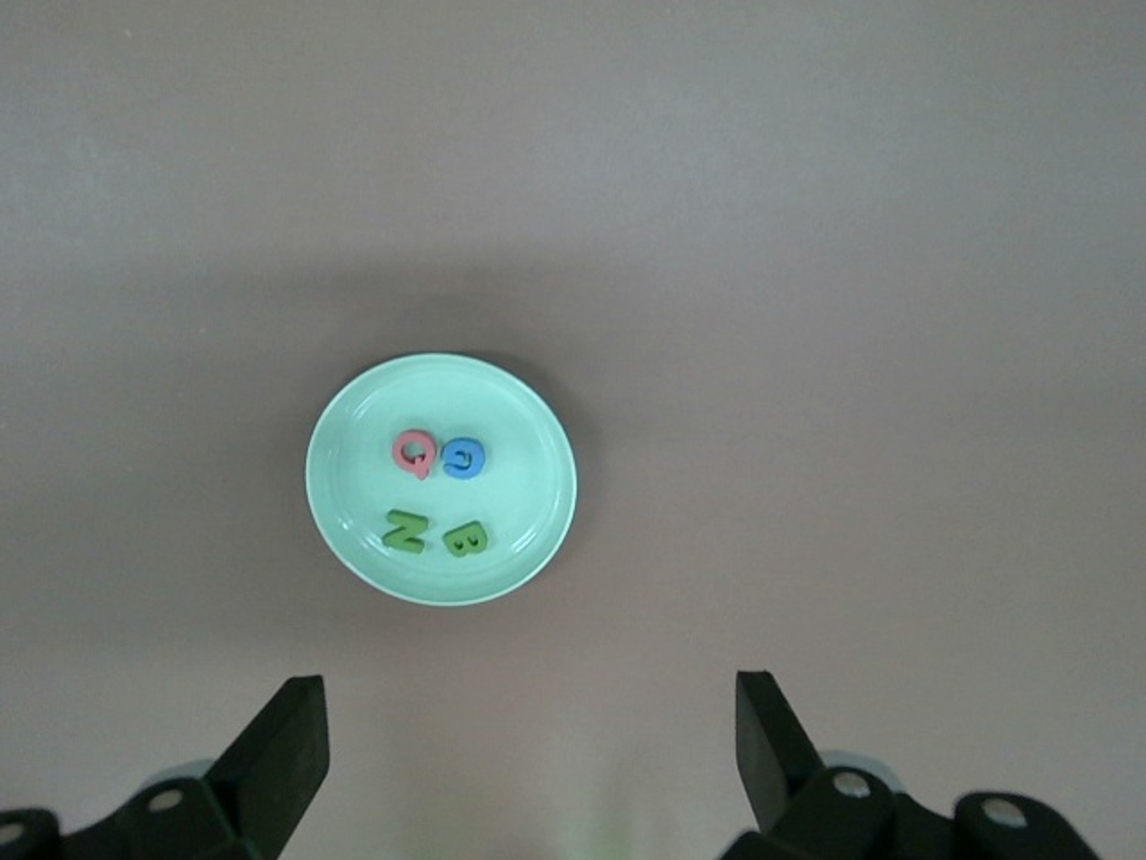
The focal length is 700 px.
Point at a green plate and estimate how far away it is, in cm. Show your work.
Location: (441, 479)
Edge pixels: (307, 453), (574, 506)
Span in pixels = √((574 − 307)² + (506 − 453)²) = 272 px
Physical span ≈ 19.8 cm
Depth = focal length × physical span ÷ span in pixels = 700 × 19.8 ÷ 272 = 51.0 cm
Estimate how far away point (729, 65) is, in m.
0.451
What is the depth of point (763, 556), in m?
0.558
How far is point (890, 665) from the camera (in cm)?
59.1
